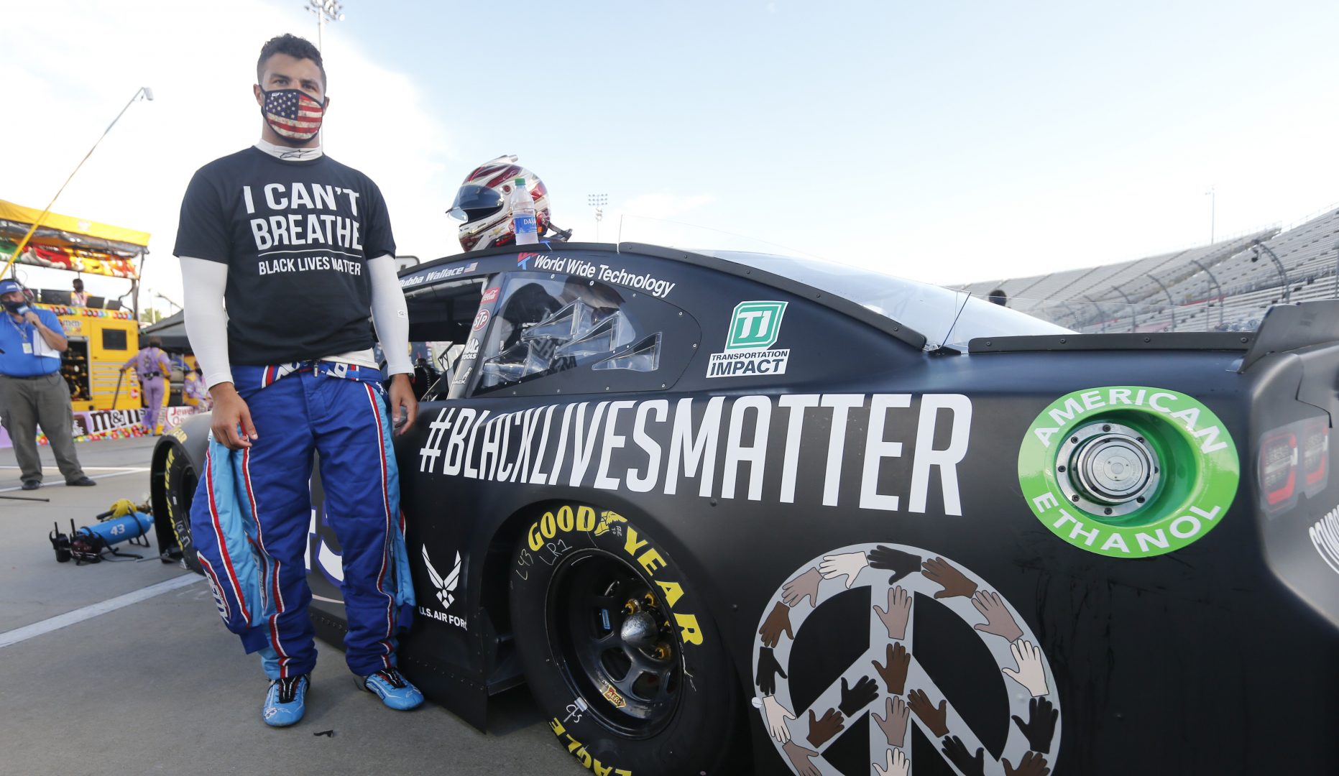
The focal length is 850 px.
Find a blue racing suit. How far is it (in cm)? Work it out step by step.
Pixel: (282, 506)
Edges: (302, 364), (311, 669)
Apparent span = √((311 − 302)² + (669 − 364)²) = 305 px
Real span ≈ 73.3 cm
Distance = focal length × real span / apparent span = 850 × 73.3 / 305 = 204.3 cm
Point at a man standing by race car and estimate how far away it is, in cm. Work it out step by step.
Pixel: (297, 388)
Edges: (276, 40), (297, 720)
Apparent span = √((297 − 276)² + (720 − 40)²) = 680 px
Real span ≈ 162.8 cm
Distance = focal length × real span / apparent span = 850 × 162.8 / 680 = 203.5 cm
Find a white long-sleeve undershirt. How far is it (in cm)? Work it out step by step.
Pixel: (215, 317)
Edges: (186, 299), (406, 312)
Apparent span = √((406 − 186)² + (312 − 299)²) = 220 px
Real span ≈ 50.7 cm
Distance = focal length × real span / apparent span = 850 × 50.7 / 220 = 195.9 cm
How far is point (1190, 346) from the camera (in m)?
1.233
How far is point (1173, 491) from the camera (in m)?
1.143
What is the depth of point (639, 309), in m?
1.726
